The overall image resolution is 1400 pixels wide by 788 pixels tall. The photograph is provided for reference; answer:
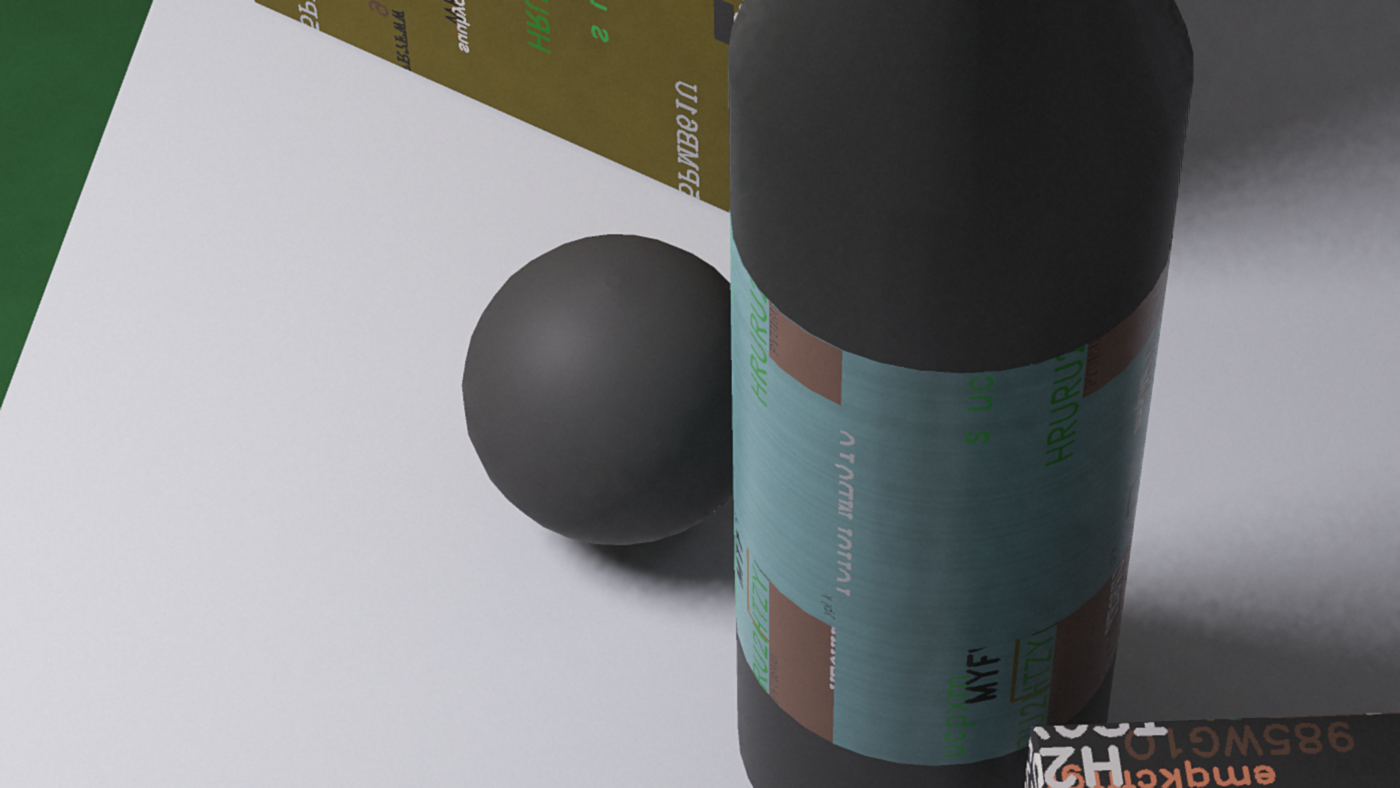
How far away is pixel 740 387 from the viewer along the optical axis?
55.0 cm

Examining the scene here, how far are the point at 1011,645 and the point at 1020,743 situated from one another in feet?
0.108

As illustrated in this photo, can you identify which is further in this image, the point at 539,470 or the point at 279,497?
the point at 279,497

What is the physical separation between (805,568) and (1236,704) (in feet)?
0.431

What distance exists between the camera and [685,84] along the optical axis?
28.48 inches

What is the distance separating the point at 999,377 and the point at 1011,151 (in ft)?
0.155

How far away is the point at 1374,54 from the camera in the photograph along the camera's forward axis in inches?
30.75

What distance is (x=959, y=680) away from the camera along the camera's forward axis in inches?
22.36

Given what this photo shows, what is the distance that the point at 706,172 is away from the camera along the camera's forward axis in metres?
0.740

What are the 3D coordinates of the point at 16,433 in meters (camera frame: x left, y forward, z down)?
(0.155, 0.702, 0.009)

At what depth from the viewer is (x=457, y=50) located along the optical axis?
2.510 feet

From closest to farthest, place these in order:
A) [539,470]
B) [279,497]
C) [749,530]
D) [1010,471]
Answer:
[1010,471] < [749,530] < [539,470] < [279,497]

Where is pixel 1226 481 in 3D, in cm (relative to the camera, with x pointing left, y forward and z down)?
(-11.7, 68.7, 1.9)

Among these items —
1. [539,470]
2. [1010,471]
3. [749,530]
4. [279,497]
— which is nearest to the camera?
[1010,471]

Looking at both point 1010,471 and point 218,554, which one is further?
point 218,554

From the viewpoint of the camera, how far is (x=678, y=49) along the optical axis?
0.717 meters

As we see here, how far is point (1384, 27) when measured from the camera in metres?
0.788

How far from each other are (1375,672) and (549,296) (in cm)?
19.1

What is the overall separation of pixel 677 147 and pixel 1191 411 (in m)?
0.139

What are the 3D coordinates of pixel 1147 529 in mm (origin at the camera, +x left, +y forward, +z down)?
(-98, 678, 30)

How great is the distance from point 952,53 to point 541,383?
0.185 m

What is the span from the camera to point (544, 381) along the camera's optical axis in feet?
2.076
